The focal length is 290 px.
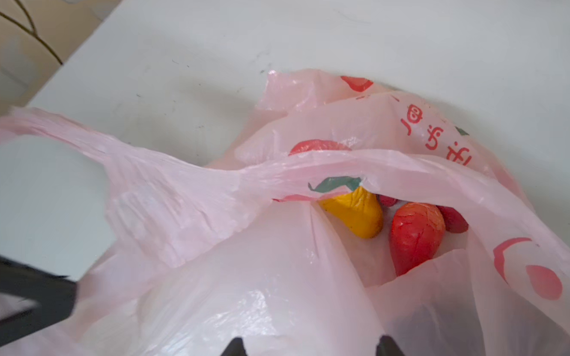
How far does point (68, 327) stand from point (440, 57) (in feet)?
1.418

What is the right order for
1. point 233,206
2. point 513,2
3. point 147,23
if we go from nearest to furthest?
1. point 233,206
2. point 513,2
3. point 147,23

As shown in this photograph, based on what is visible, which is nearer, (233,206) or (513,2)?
(233,206)

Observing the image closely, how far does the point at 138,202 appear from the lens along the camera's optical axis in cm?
17.5

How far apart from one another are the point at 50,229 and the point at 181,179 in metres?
0.320

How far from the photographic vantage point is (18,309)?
0.498 feet

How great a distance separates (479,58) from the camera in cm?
34.5

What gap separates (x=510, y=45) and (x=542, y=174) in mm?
167

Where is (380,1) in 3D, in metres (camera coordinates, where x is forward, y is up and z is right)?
(0.416, 0.240, 0.141)

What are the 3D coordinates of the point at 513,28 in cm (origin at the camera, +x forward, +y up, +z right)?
(35.1, 18.0, 29.5)

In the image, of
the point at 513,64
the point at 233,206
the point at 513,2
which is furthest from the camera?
the point at 513,2

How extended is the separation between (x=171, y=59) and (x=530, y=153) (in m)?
0.484

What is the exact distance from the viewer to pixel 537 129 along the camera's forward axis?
294mm

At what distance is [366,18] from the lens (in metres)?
0.409

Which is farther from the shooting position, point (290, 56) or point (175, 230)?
point (290, 56)

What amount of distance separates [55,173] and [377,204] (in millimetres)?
424

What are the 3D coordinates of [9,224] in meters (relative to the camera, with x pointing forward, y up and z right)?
(0.402, -0.057, -0.349)

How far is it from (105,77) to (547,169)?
593mm

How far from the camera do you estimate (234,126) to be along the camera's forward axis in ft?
1.261

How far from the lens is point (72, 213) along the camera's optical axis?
0.386m

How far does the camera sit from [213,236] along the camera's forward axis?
17.7 centimetres

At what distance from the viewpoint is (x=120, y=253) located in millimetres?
175

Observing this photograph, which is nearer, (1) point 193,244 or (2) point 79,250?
(1) point 193,244
